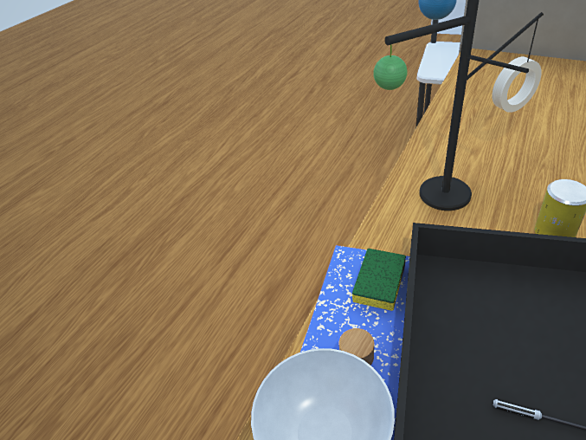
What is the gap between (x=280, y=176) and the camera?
2435 mm

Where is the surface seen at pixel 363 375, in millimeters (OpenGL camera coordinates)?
(104, -225, -696)

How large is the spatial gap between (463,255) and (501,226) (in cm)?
13.2

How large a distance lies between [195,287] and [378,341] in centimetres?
126.8

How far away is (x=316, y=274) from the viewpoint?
192.4 centimetres

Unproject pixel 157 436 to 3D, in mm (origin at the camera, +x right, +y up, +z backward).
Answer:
(-412, -664, -1499)

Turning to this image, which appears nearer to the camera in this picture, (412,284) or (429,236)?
(412,284)

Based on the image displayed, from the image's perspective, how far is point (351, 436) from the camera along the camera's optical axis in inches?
26.54

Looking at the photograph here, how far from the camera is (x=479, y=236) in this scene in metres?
0.849

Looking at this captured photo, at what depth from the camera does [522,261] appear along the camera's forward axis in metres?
0.864

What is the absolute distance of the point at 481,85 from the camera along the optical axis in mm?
1394

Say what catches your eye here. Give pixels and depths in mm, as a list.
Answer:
- can (563, 209): 842 mm
- screwdriver (532, 413): 659 mm
- ball (390, 72): 753 mm

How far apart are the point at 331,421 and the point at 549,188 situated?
56.9 centimetres

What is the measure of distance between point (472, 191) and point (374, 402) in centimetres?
55.8

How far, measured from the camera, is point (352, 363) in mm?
704

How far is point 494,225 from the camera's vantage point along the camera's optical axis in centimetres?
95.9
